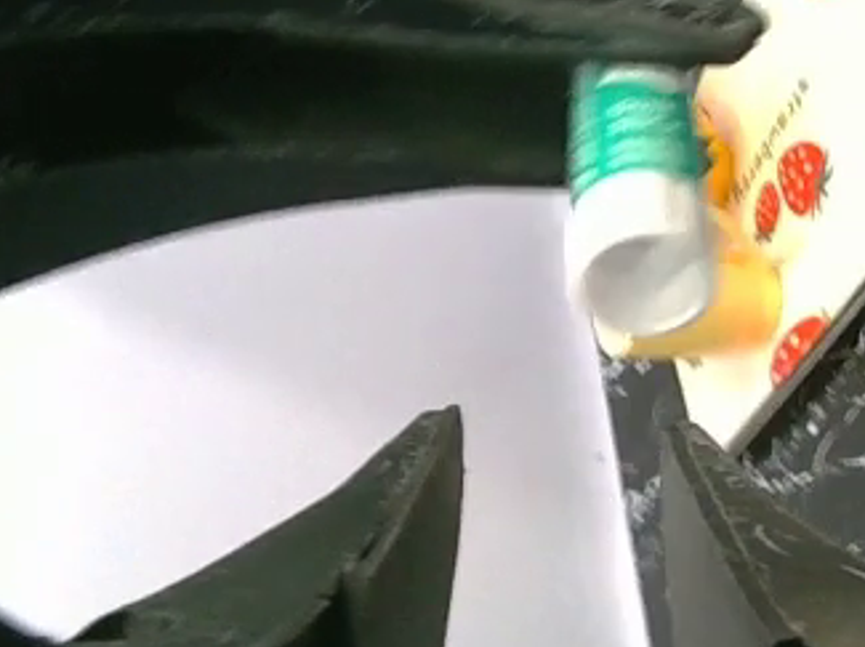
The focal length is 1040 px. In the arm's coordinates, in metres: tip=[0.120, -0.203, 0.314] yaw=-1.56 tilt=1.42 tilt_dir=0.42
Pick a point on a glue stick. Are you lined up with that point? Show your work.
Glue stick: at (637, 240)
Going straight down, the gripper lands: right of the image
Error right in the image: about 0.025 m, ignoring height (the point only appears left of the landing spot because of the viewpoint)
Error up in the image: about 0.024 m
Image right, in the arm's axes = (cos(yaw), sin(yaw)) = (cos(-1.56), sin(-1.56)) = (0.011, -1.000)
Image up, in the arm's axes = (-sin(yaw), cos(yaw)) = (1.000, 0.011)
Move = error right * image right + error up * image up = 0.025 * (0.011, -1.000) + 0.024 * (1.000, 0.011) = (0.024, -0.025) m
Target = tip + move = (0.120, -0.203) + (0.024, -0.025) = (0.144, -0.228) m
Distance to move = sqrt(0.024^2 + (-0.025)^2) = 0.035 m
Lined up (within 0.02 m)? 0.035 >= 0.02, so no
